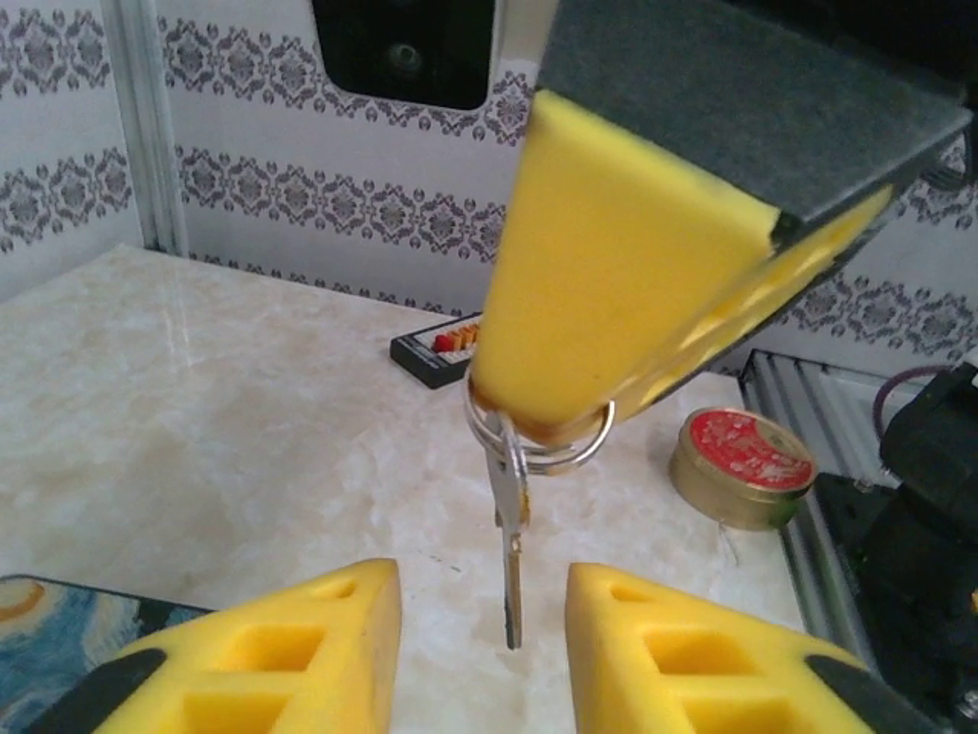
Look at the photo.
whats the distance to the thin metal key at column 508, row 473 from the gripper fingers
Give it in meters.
About 0.023 m straight-line.

